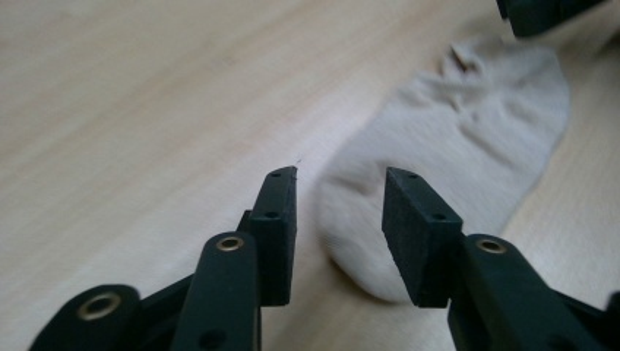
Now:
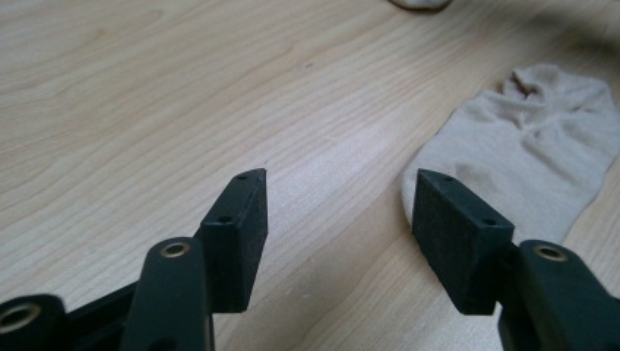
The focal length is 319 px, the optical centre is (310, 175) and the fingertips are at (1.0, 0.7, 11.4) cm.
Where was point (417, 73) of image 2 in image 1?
[351, 59]
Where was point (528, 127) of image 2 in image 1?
[466, 110]
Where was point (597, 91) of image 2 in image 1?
[542, 61]
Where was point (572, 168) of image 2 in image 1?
[512, 153]
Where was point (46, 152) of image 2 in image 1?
out of view
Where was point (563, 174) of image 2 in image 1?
[502, 160]
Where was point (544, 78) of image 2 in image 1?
[483, 50]
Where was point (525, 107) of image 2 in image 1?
[461, 88]
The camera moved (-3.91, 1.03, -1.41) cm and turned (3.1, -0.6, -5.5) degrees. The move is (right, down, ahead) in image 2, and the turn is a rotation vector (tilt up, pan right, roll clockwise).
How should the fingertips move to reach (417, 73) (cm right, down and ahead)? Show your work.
In image 1: (351, 59)
Lens distortion: small
Corrected for the turn = (351, 59) rotated by (-3.1, 0.6, 5.5) degrees = (364, 83)
Disparity in x = 364 - 417 = -53 px
Pixels from centre = 364 - 310 = 54 px
Depth = (focal length * move right - pixels from centre * move ahead) / disparity = (319 * (-3.91) - 54 * (-1.41)) / (-53) = (-1247.29 - (-76.14)) / (-53) = -1171.15 / (-53) = 22.1 cm
Right of the camera = (x - centre x) * depth / focal length = (417 - 310) * 22.1 / 319 = 7.4 cm
Down from the camera = (y - centre y) * depth / focal length = (73 - 175) * 22.1 / 319 = -7.1 cm
Offset = (right, down, depth) - fingertips = (7.4, -7.1, 22.1) - (1.0, 0.7, 11.4) = (6.4, -7.8, 10.7) cm
Would the fingertips close on that exact spot? no
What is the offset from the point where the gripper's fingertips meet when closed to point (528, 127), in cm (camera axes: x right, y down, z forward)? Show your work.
In image 1: (466, 110)
Lens distortion: small
Corrected for the turn = (466, 110) rotated by (-3.1, 0.6, 5.5) degrees = (474, 143)
Disparity in x = 474 - 528 = -54 px
Pixels from centre = 474 - 310 = 164 px
Depth = (focal length * move right - pixels from centre * move ahead) / disparity = (319 * (-3.91) - 164 * (-1.41)) / (-54) = (-1247.29 - (-231.24)) / (-54) = -1016.05 / (-54) = 18.8 cm
Right of the camera: about 13.0 cm
Down from the camera: about -2.9 cm
Offset = (right, down, depth) - fingertips = (13.0, -2.9, 18.8) - (1.0, 0.7, 11.4) = (12.0, -3.6, 7.4) cm
Would the fingertips close on that exact spot? no
